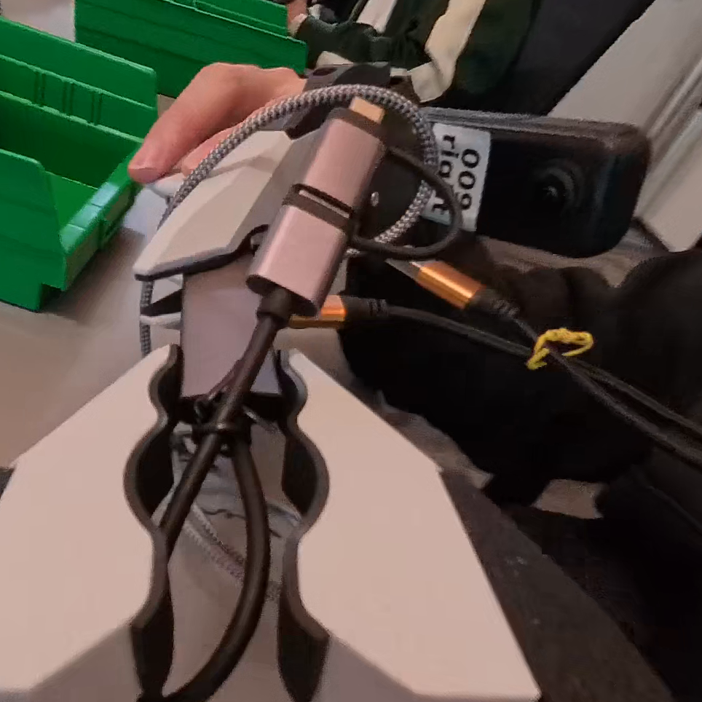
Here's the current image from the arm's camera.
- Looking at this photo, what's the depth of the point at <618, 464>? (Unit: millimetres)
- about 408mm
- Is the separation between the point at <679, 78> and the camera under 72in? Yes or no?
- no
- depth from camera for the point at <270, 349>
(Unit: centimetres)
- about 12.0cm
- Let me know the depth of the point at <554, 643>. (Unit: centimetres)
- about 7.3cm
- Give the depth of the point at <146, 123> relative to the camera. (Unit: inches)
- about 18.3in
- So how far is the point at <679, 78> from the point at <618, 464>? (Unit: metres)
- about 4.137m
